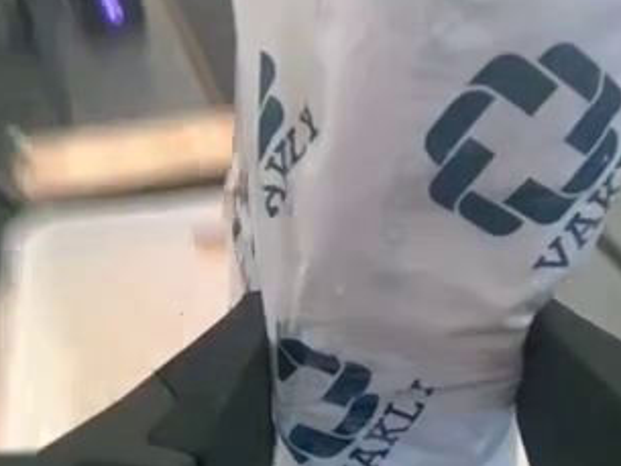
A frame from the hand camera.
In the comparison between the wrapper at (x=365, y=399) and point (x=465, y=3), the closer to the camera is point (x=465, y=3).
The range from the camera to point (x=363, y=3) is 6.7 cm.
The picture puts point (x=371, y=257) at a depth of 7.9 cm.
For point (x=194, y=265) versus point (x=487, y=314), the deeper object is point (x=194, y=265).
The scene depth at point (x=143, y=430) is 6.4 cm.
From where the picture was taken, point (x=277, y=464) is about 9.4 cm away.
The estimated distance from the wrapper at (x=365, y=399) to point (x=465, y=3) is 5.1 cm.
